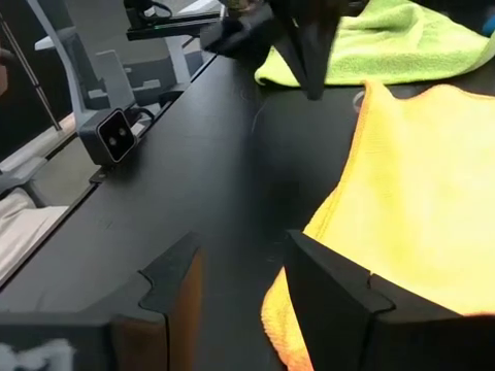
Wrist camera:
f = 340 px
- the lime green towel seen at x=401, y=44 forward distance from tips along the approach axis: 33.1 cm.
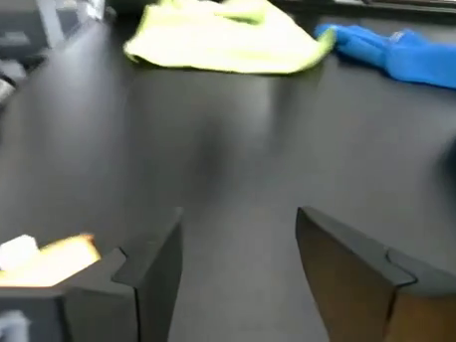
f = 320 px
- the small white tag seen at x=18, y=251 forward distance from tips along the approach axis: 8.1 cm.
